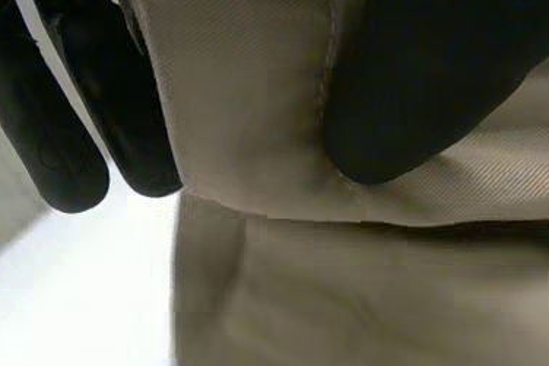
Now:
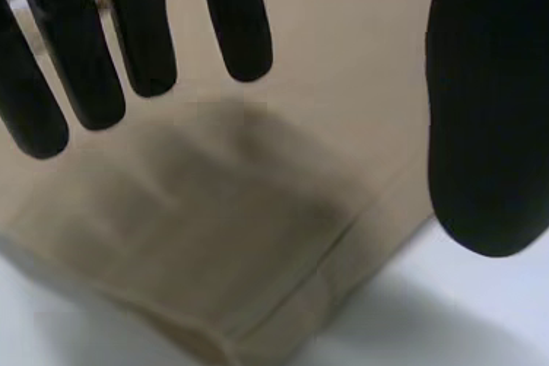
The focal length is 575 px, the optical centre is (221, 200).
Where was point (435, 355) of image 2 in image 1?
out of view
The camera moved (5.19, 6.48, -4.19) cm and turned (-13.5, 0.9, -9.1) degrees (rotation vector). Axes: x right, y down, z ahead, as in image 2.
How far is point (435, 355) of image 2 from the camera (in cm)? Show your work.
In image 1: out of view, so can't triangulate
Estimated depth ≈ 24.0 cm
